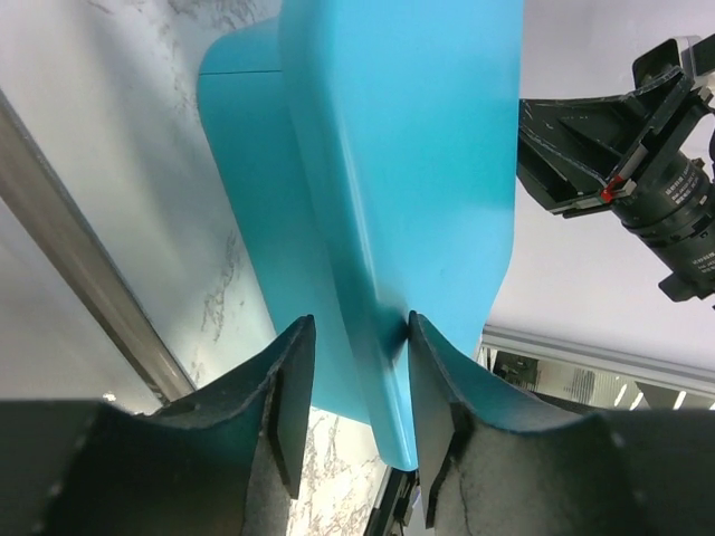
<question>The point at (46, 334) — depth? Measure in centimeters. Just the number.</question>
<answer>10.5</answer>
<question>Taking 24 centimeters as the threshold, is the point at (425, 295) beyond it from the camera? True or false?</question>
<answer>false</answer>
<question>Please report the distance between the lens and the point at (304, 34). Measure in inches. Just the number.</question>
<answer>3.7</answer>
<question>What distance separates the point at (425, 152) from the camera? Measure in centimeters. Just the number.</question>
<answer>15.0</answer>
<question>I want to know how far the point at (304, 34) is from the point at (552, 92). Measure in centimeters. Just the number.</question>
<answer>41.4</answer>
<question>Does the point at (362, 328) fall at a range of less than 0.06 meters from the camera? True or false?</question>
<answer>false</answer>
